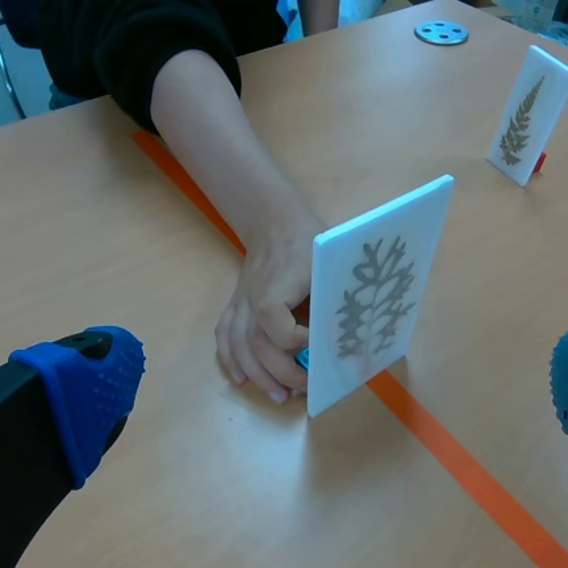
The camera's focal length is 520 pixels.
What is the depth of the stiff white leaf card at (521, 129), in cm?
47.8
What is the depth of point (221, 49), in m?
0.48
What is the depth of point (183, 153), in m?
0.45
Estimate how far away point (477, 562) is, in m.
0.29
